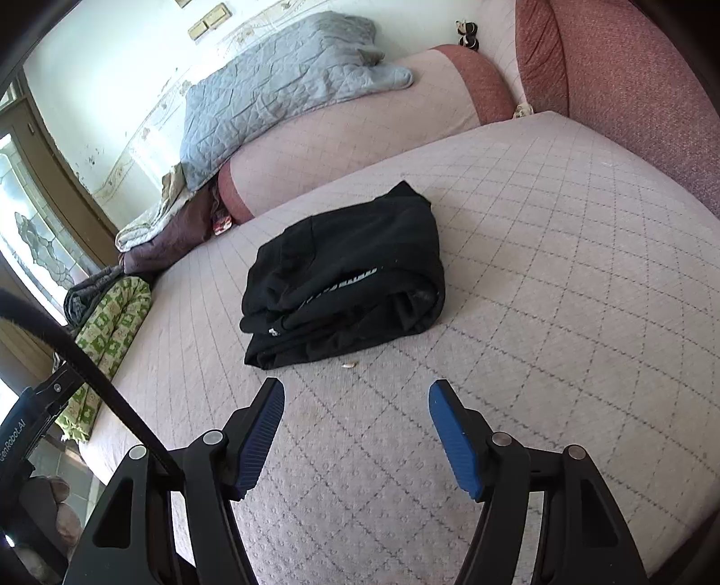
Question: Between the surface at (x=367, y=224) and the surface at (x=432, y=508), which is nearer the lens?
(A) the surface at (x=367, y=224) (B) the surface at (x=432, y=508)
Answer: B

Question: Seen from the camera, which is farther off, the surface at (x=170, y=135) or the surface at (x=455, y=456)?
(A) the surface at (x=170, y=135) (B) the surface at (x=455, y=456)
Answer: A

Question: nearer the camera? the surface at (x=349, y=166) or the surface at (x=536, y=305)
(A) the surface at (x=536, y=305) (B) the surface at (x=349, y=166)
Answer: A

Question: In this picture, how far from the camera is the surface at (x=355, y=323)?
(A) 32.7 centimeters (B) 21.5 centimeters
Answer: B

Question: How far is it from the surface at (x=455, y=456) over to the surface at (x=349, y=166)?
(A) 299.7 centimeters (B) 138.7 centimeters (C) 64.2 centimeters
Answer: C

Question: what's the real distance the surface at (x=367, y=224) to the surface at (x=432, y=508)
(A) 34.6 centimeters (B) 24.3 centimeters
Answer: B

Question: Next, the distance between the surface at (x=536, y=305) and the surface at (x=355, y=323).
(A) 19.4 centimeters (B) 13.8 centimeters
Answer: B

